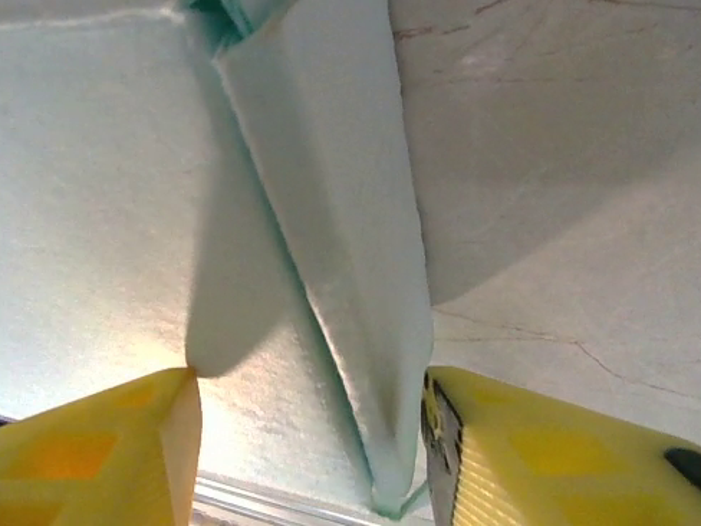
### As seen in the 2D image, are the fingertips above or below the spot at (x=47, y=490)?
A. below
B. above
B.

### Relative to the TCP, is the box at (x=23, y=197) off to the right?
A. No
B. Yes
A.

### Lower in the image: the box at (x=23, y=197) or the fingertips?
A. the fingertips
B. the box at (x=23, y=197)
A.

